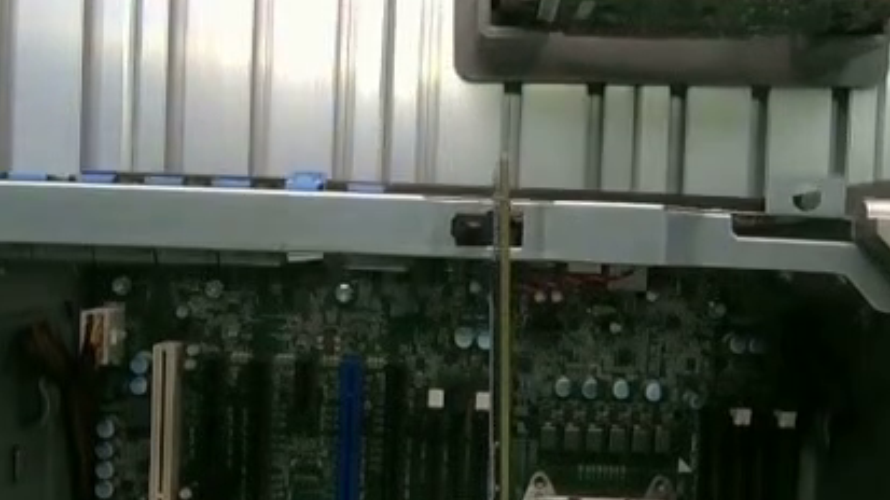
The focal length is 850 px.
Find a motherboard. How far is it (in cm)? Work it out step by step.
Position in the image: (296, 432)
Edges: (93, 469), (793, 439)
Size in the image = √((793 - 93)² + (469 - 439)²) = 701 px
Actual size ≈ 31.7 cm
Distance from the camera = focal length · actual size / size in the image = 850 · 31.7 / 701 = 38.4 cm
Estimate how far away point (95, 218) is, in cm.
23.2
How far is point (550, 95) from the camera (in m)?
0.40
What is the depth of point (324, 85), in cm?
39.8
